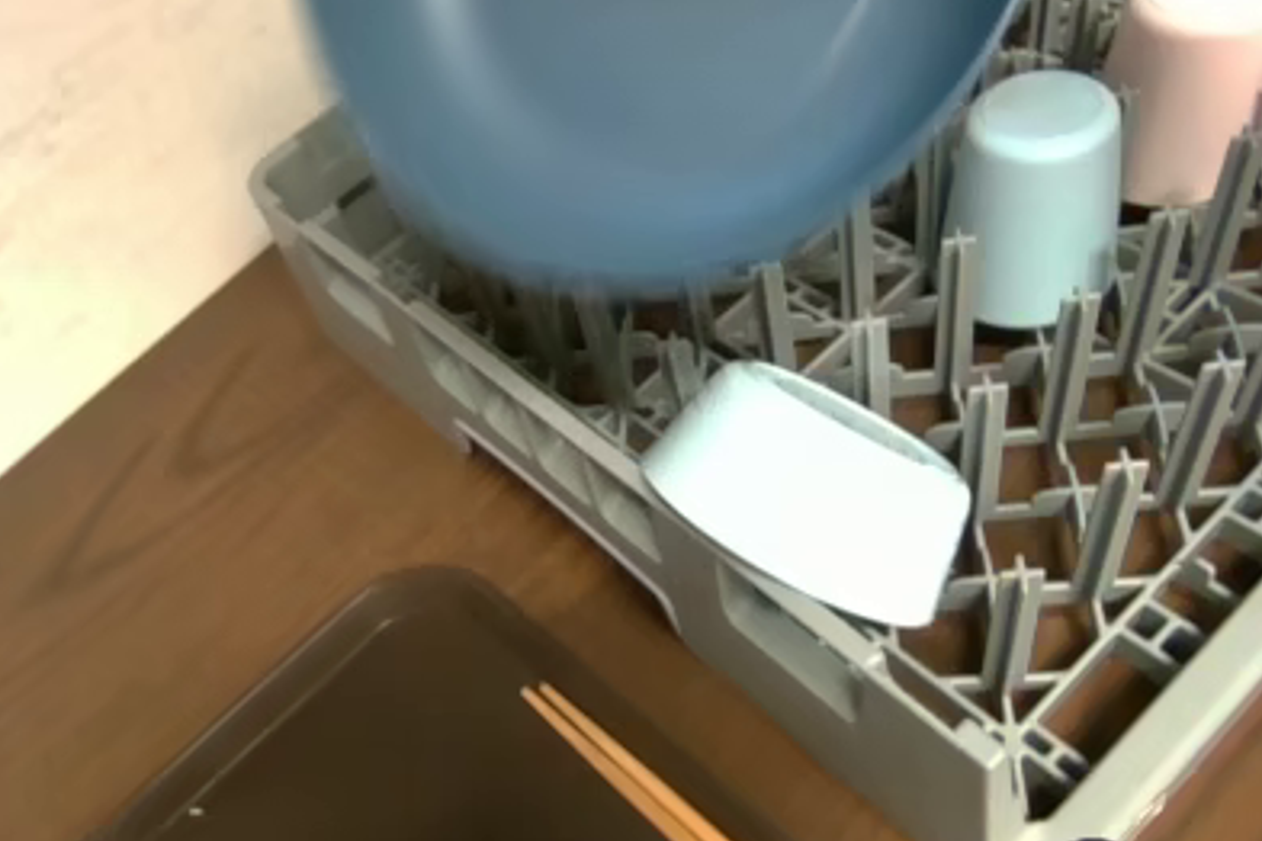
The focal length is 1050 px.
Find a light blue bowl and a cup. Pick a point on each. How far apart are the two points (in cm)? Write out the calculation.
Light blue bowl: pixel (634, 110), depth ~ 31.3 cm
Cup: pixel (1042, 146), depth ~ 39.3 cm
Gap in the image plane ~ 16.0 cm
Depth gap = 39.3 - 31.3 = 8.0 cm
Distance = sqrt(gap in the image plane**2 + depth gap**2) = sqrt(16.0**2 + 8.0**2) = 17.9 cm
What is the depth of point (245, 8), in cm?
58.6
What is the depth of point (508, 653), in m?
0.450
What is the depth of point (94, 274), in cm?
59.4
